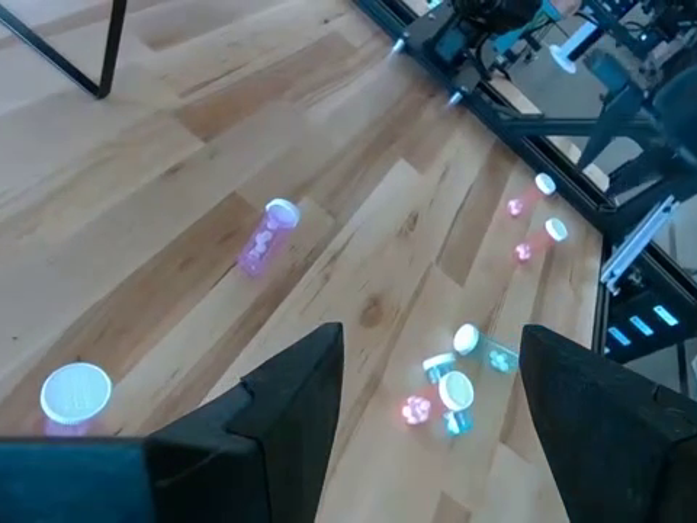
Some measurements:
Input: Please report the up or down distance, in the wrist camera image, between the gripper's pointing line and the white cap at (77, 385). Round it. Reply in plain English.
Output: 0.07 meters down.
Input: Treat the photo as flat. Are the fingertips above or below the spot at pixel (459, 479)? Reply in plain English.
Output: In the photo, the fingertips are above the spot at pixel (459, 479).
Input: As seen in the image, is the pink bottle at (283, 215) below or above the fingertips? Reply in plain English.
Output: In the image, the pink bottle at (283, 215) is above the fingertips.
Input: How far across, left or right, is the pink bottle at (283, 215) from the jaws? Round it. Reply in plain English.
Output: 0.10 meters to the left, more or less.
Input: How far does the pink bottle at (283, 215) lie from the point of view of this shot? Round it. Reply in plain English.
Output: Depth: 0.38 meters.
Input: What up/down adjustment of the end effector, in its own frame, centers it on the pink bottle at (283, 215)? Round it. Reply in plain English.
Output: The gripper should go 0.04 meters down.
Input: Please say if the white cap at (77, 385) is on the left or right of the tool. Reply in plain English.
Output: The white cap at (77, 385)? left.
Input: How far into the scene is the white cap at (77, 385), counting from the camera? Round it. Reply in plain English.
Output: Looks like 0.21 meters.
